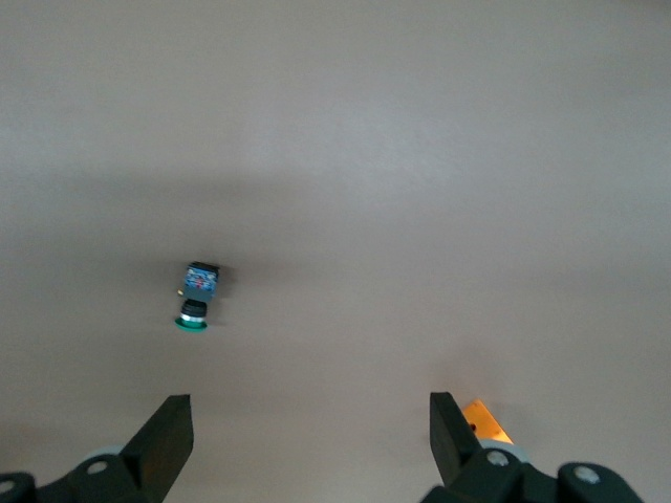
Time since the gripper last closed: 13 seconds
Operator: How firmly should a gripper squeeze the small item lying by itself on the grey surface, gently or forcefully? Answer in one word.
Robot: Gently
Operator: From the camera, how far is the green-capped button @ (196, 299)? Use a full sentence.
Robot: The green-capped button @ (196, 299) lies at roughly 47.5 centimeters from the camera.
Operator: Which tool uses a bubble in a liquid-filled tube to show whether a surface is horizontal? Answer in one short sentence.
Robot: A spirit level does this.
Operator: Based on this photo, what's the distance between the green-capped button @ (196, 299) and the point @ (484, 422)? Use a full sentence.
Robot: Measured point to point, the green-capped button @ (196, 299) and the point @ (484, 422) are 39.6 centimeters apart.
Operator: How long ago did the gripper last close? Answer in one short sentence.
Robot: The gripper last closed 13 seconds ago.
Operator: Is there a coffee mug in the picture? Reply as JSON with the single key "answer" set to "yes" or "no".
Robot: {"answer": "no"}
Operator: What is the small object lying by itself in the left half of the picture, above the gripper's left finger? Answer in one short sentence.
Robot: It is a small dark component with a blue patterned side and a teal-green round end, resembling a push button.
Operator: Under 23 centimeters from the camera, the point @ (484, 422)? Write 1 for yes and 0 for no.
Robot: 0
